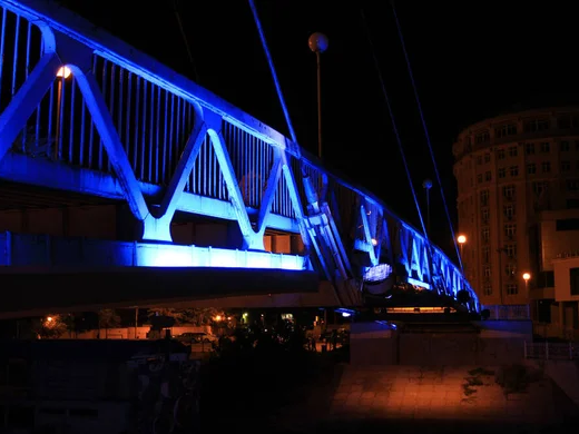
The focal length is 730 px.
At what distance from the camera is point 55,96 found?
1211 centimetres

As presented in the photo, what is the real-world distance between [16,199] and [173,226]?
675 centimetres

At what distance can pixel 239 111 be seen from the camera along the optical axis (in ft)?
56.4

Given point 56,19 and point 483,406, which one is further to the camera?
point 483,406

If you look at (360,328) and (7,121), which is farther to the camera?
(360,328)

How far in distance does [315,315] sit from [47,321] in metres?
25.7

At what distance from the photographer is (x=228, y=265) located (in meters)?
16.9

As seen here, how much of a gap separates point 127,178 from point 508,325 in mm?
30205

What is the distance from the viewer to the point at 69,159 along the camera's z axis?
11.9m

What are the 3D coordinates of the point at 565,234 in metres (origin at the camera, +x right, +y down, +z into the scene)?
(29.37, 1.84, 77.54)

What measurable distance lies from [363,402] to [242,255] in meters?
17.3

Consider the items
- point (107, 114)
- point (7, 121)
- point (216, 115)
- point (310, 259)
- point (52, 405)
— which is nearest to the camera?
point (7, 121)

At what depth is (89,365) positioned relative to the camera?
20.0 metres

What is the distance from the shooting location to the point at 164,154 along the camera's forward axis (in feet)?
48.4

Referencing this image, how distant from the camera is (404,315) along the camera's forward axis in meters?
49.5

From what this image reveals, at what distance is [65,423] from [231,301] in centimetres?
845

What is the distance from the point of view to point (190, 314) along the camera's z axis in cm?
6031

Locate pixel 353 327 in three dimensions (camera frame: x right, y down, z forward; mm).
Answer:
(3366, 5824, 38445)

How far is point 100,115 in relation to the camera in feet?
39.8

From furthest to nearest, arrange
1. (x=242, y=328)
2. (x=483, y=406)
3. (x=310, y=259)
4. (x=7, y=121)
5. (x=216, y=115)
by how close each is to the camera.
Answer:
1. (x=242, y=328)
2. (x=483, y=406)
3. (x=310, y=259)
4. (x=216, y=115)
5. (x=7, y=121)

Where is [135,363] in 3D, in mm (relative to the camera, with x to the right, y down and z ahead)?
(-4213, 4002, 20096)

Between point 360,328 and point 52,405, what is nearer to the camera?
point 52,405

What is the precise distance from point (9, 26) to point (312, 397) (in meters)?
24.3
